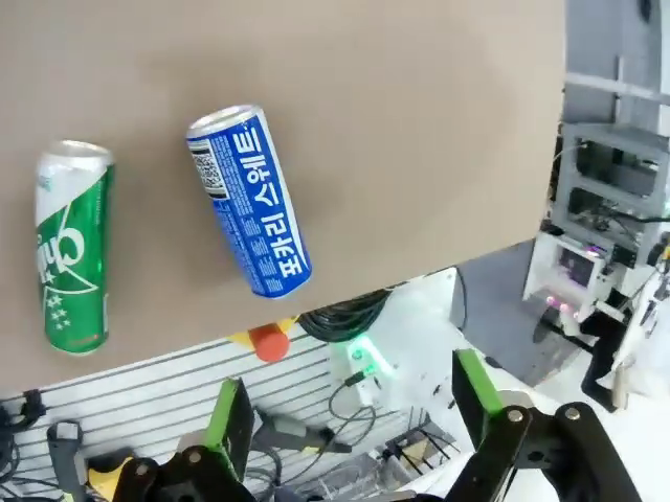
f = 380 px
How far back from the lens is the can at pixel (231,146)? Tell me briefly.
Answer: About 8.4 inches from the camera.
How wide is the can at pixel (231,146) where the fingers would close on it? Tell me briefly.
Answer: Looks like 1.9 inches.
